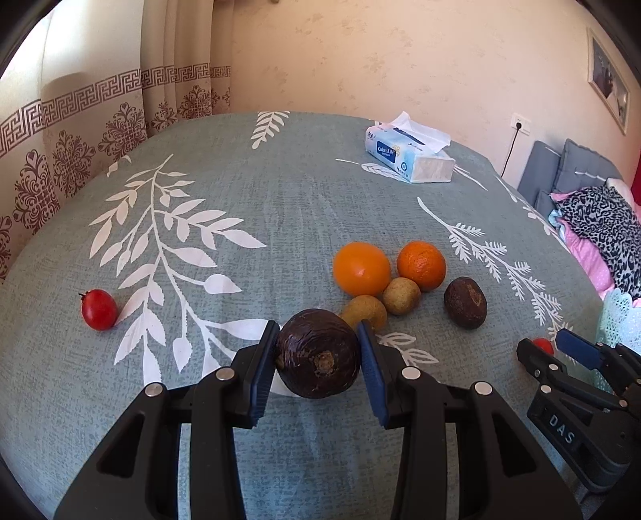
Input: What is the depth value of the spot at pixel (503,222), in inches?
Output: 10.9 in
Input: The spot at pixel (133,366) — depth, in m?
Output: 0.110 m
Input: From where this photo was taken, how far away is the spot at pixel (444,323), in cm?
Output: 15.9 cm
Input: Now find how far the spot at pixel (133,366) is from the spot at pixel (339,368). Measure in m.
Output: 0.125 m
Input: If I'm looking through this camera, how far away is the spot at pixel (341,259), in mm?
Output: 158 mm
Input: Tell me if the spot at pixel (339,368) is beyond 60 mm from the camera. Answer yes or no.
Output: Yes
